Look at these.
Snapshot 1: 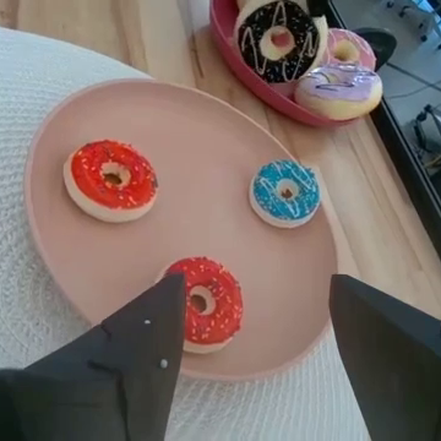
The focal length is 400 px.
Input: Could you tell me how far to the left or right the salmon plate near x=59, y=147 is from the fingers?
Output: Left by 98 mm
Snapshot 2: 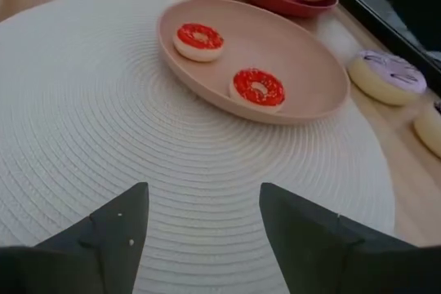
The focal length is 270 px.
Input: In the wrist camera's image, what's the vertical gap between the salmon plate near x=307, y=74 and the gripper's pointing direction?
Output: Up by 32 mm
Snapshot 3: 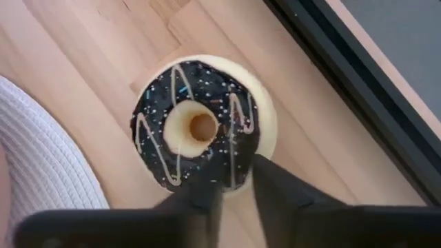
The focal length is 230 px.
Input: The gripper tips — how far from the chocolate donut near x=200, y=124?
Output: Approximately 31 mm
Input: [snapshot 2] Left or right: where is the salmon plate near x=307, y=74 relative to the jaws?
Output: Right
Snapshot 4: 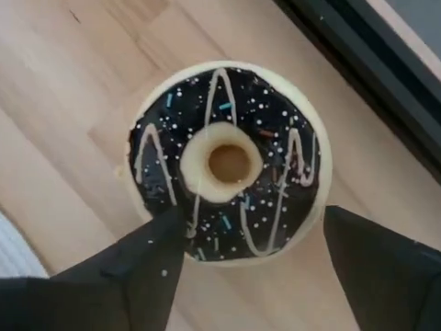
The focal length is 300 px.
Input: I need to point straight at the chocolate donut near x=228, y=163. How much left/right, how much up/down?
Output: Left by 12 mm, up by 18 mm
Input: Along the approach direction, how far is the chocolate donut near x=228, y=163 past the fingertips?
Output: Approximately 12 mm
